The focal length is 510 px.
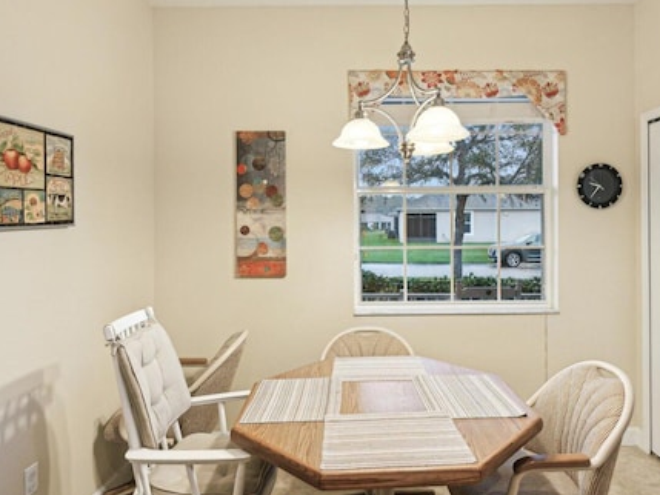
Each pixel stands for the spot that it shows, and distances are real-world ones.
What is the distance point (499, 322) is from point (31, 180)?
2639 mm

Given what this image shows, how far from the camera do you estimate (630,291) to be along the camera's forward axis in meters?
3.17

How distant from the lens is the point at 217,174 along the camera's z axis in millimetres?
3296

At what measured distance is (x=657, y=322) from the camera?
2977mm

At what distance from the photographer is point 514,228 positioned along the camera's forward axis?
132 inches

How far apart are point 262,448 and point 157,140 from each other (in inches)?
91.8

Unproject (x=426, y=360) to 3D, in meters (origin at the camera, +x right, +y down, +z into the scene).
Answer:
(0.48, 0.55, 2.50)

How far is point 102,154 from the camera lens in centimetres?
270

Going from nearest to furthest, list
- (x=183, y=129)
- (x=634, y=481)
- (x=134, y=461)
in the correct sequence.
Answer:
(x=134, y=461) → (x=634, y=481) → (x=183, y=129)

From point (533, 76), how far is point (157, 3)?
242 centimetres

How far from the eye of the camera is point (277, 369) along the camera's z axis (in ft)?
10.9

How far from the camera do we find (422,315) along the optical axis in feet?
10.7

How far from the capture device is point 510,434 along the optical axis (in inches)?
63.2

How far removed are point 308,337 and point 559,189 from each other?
186cm

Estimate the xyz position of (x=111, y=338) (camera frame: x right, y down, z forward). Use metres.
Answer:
(-0.72, 0.30, 1.77)

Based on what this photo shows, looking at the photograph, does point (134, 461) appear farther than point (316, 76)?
No

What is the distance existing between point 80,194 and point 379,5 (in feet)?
6.82

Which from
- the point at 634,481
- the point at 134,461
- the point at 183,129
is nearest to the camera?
the point at 134,461

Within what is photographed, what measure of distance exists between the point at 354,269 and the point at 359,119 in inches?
58.7

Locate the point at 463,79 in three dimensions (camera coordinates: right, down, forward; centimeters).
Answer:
(85, -107, 315)

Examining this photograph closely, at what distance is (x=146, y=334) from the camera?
203 centimetres

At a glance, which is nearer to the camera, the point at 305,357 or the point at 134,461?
the point at 134,461

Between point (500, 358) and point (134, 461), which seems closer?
point (134, 461)
